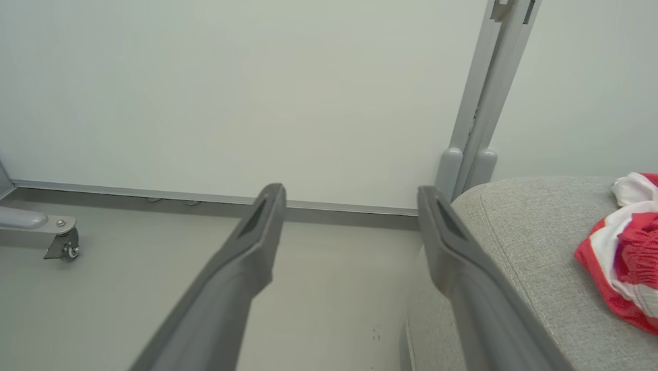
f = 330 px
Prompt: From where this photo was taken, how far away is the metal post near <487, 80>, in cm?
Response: 55.6

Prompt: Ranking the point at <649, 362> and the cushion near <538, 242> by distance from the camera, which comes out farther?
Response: cushion near <538, 242>

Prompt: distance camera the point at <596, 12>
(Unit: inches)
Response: 18.7

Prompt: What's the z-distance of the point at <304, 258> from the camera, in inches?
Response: 27.2

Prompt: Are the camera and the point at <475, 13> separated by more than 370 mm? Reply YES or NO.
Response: YES

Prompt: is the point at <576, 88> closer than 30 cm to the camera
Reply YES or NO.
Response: NO

